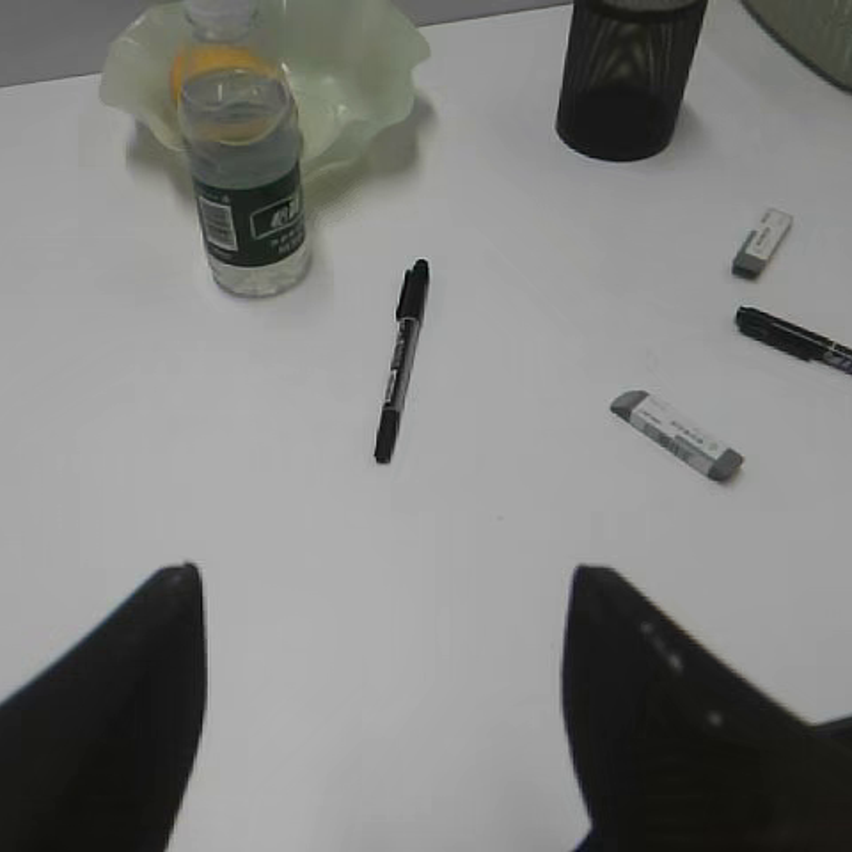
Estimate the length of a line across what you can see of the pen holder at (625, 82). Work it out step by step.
Real size ≈ 7.4 cm
Edge pixels: (565, 67), (686, 85)
Size in the image = √((686 − 565)² + (85 − 67)²) = 122 px
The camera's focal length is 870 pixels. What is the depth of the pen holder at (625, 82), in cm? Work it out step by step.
Distance = focal length × real size / size in the image = 870 × 7.4 / 122 = 52.8 cm
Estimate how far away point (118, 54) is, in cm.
58.1
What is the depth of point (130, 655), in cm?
9.2
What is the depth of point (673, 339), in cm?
46.8
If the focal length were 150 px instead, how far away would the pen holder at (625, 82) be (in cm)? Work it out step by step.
Distance = focal length × real size / size in the image = 150 × 7.4 / 122 = 9.1 cm
